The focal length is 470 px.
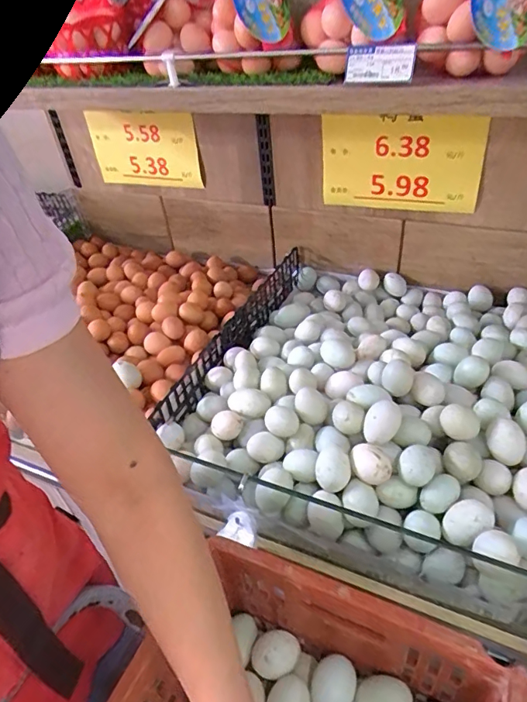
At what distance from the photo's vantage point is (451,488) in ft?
1.887

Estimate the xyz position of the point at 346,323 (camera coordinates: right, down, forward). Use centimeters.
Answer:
(16.5, -5.4, 92.5)

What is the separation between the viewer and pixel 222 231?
111.4cm

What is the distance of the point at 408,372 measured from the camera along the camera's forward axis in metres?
0.689

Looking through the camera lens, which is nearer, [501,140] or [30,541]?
[30,541]

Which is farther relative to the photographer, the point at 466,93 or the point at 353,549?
the point at 353,549

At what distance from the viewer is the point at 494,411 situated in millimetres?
626

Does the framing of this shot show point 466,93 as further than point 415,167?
No

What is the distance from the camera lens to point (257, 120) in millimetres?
873

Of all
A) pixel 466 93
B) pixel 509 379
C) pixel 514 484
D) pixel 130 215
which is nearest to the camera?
pixel 466 93

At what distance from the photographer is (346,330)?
909 mm

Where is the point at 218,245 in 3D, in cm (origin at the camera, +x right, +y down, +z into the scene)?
(-11.0, -25.7, 113.8)

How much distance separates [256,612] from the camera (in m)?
0.550

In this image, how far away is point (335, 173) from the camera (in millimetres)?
907

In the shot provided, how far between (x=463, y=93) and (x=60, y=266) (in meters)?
0.448

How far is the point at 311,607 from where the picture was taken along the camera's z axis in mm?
474

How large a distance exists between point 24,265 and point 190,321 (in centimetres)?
66.6

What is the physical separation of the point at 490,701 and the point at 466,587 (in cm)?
13.2

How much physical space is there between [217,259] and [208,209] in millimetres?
115

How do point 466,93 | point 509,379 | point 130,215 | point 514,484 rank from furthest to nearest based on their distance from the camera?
1. point 130,215
2. point 509,379
3. point 514,484
4. point 466,93

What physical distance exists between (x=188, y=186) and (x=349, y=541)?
0.811 meters

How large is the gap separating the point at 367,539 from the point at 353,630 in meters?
0.136

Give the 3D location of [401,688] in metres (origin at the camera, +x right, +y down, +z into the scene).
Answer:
(0.137, 0.337, 0.468)
